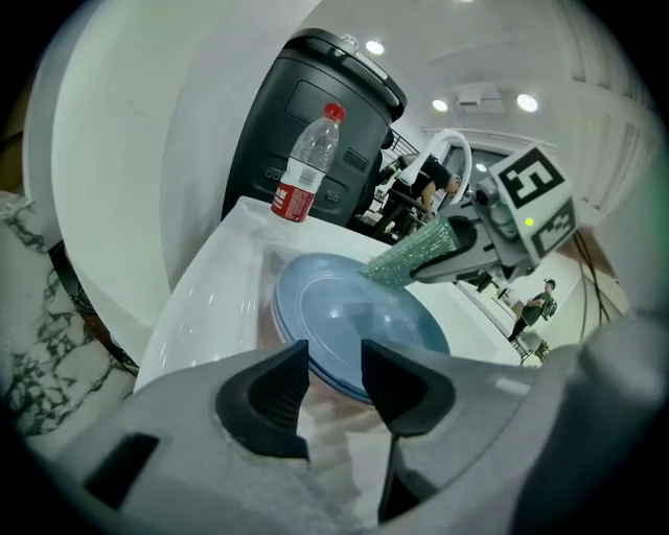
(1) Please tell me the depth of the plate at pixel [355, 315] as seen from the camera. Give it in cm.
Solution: 21.4 centimetres.
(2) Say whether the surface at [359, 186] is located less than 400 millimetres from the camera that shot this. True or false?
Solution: False.
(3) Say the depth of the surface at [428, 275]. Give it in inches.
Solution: 6.7 inches.
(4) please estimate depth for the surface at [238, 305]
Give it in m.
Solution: 0.124 metres.
